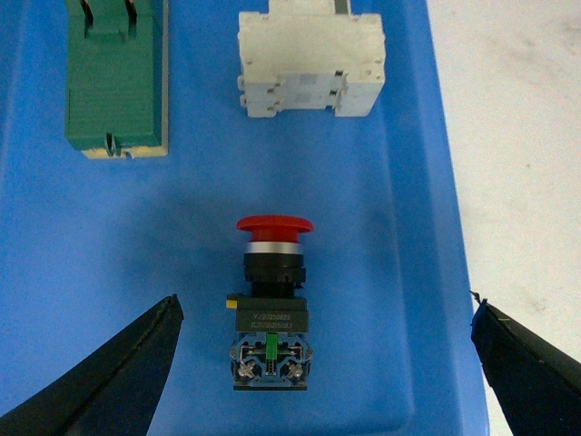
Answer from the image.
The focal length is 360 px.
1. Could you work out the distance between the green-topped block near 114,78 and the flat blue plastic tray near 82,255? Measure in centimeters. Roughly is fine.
9 cm
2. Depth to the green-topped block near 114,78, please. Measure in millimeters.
175 mm
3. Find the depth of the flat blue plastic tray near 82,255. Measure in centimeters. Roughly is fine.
19 cm
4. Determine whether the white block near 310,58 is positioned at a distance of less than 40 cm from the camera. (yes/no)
yes
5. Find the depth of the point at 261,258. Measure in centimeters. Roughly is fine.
16 cm
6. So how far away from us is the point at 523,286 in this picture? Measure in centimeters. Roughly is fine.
21 cm
